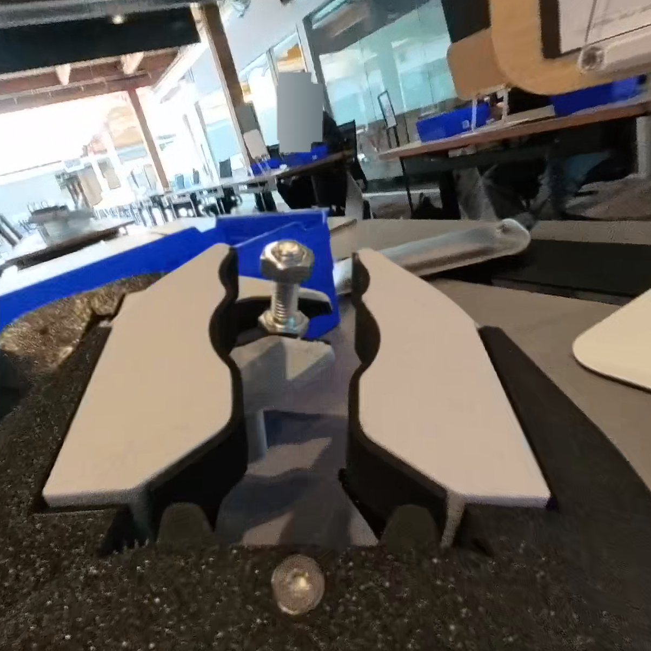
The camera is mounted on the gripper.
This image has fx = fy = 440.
The surface at (294, 501) sits 21.9 cm from the camera.
Between the surface at (203, 560) and the surface at (503, 370), the greater distance from the camera belongs to the surface at (503, 370).
From where the picture was taken, the surface at (412, 71) is about 453.6 cm away.
Out of the surface at (477, 406) and the surface at (387, 267), the one further from the camera is the surface at (387, 267).
The range from the camera to the surface at (241, 324) is 17.7 cm.
